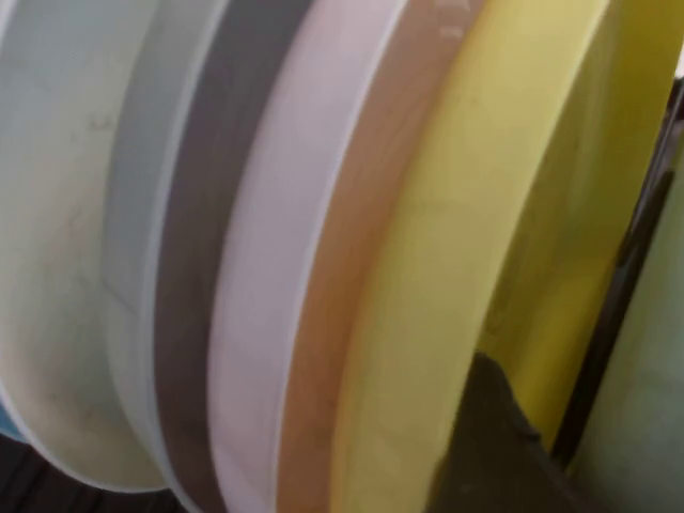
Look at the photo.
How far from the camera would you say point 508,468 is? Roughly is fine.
7 centimetres

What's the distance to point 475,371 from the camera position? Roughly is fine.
10 centimetres

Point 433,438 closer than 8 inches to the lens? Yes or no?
yes

